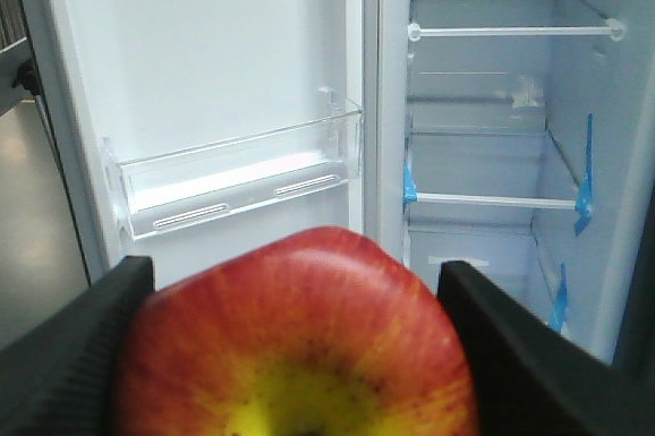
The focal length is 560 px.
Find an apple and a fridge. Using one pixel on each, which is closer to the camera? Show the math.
Apple: pixel (306, 343), depth ~ 8.8 cm
Fridge: pixel (430, 79), depth ~ 115.5 cm
Depths: 8.8 < 115.5
Answer: apple
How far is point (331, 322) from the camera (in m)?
0.088
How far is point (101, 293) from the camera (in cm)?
9.4
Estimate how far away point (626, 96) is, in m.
0.769
